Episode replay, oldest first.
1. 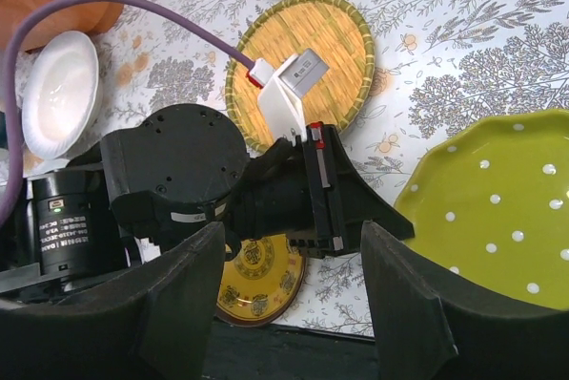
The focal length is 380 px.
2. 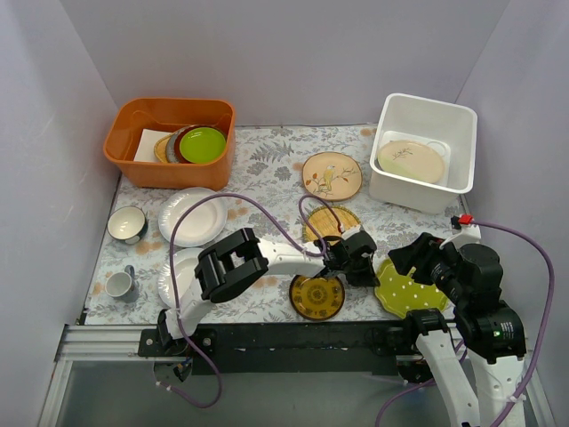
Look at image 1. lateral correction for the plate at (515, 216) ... right 170 mm
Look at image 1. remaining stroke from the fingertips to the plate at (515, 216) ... 83 mm
